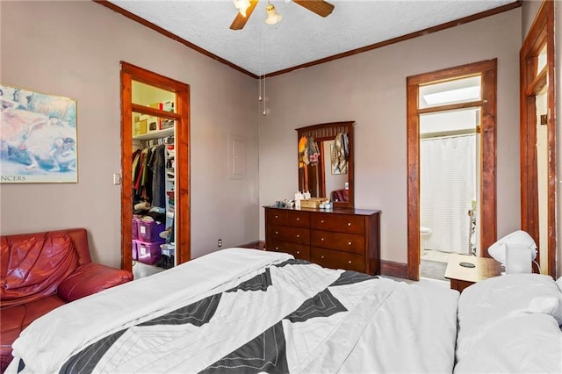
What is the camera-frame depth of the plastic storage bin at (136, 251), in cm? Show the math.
Edge pixels: (135, 239), (136, 260)
Real span parallel to the image plane ~ 32.6 cm
Span in the image = sqrt((136 - 135)**2 + (260 - 239)**2) = 21 px
Focal length ~ 280 px
Depth = focal length * real span / span in the image = 280 * 32.6 / 21 = 434.7 cm
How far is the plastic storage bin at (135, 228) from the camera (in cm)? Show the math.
Edge pixels: (135, 218), (135, 239)
Real span parallel to the image plane ~ 32.0 cm
Span in the image = 239 - 218 = 21 px
Depth = focal length * real span / span in the image = 280 * 32.0 / 21 = 426.7 cm
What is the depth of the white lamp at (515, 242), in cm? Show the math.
Edge pixels: (487, 250), (537, 250)
Real span parallel to the image plane ~ 31.5 cm
Span in the image = 537 - 487 = 50 px
Depth = focal length * real span / span in the image = 280 * 31.5 / 50 = 176.4 cm
